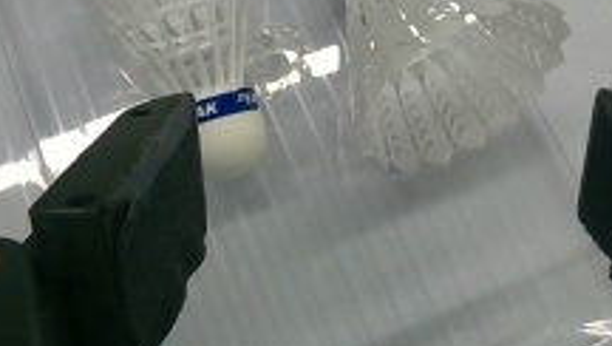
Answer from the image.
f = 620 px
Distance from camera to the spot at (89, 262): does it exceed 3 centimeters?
Yes.

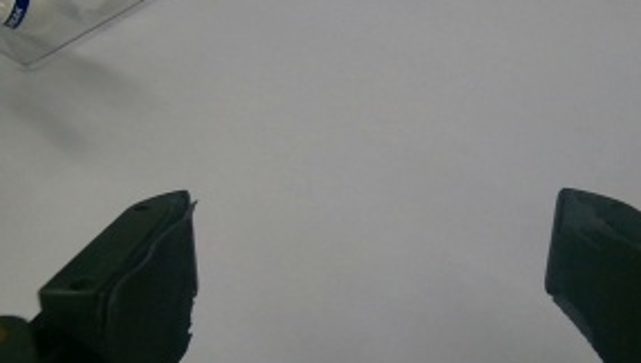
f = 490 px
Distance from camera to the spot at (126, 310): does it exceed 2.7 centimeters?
Yes.

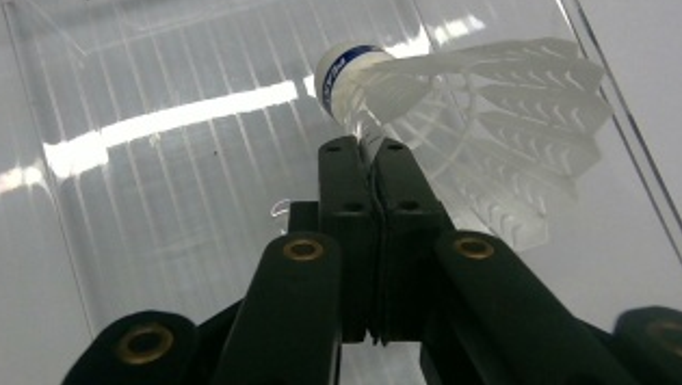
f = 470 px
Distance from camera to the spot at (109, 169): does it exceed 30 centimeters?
No.

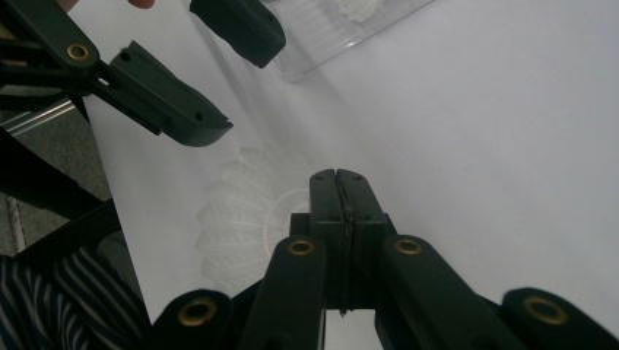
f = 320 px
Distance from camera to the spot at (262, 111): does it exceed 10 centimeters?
Yes.

